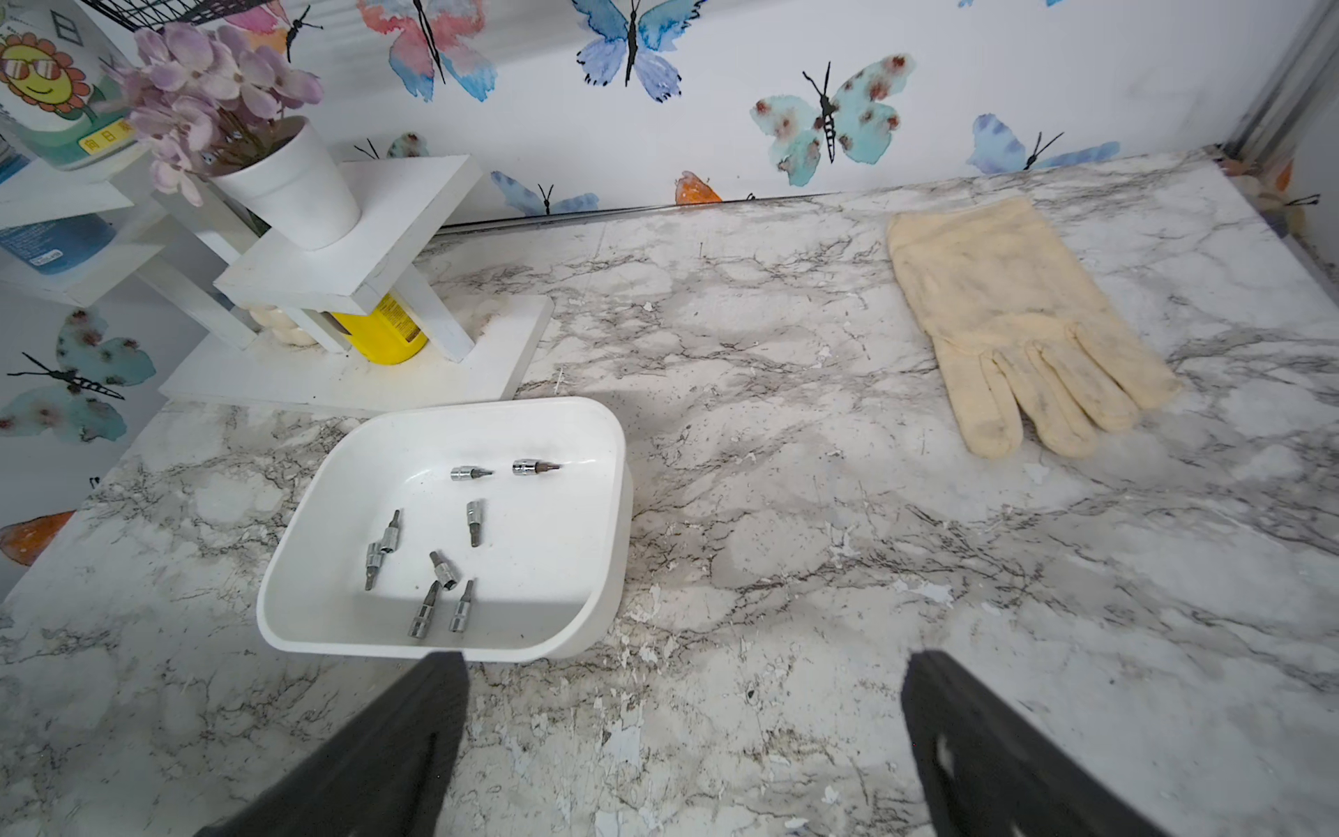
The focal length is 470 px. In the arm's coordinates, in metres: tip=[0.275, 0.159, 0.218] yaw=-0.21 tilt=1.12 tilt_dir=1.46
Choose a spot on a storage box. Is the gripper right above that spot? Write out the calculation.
Storage box: at (550, 550)
Going straight down, the gripper lands at: (753, 752)
Gap right in the image ≈ -0.137 m
Gap up in the image ≈ 0.116 m
Image right, in the arm's axes = (cos(yaw), sin(yaw)) = (cos(-0.21), sin(-0.21)) = (0.978, -0.208)
Image up, in the arm's axes = (-sin(yaw), cos(yaw)) = (0.208, 0.978)
Move = gap right * image right + gap up * image up = -0.137 * (0.978, -0.208) + 0.116 * (0.208, 0.978) = (-0.110, 0.142) m
Goal = tip + move = (0.275, 0.159) + (-0.110, 0.142) = (0.165, 0.301) m
Length of the move = sqrt((-0.110)^2 + 0.142^2) = 0.180 m
Lined up (within 0.02 m)? 0.180 >= 0.02, so no
